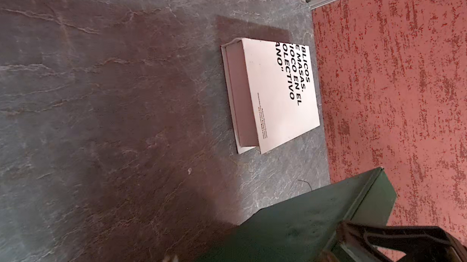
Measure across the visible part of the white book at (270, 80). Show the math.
Actual size ≈ 15.3 cm
Endpoints: (264, 41), (280, 144)
Size in pixels = sqrt((280 - 264)^2 + (144 - 41)^2) = 104 px
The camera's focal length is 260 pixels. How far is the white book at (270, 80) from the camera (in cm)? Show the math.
Distance from the camera = focal length * actual size / size in pixels = 260 * 15.3 / 104 = 38.2 cm
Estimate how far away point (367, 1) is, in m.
0.632
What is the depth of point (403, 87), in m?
0.609
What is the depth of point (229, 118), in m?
0.384
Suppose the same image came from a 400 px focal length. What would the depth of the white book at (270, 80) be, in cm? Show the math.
Distance from the camera = focal length * actual size / size in pixels = 400 * 15.3 / 104 = 58.8 cm
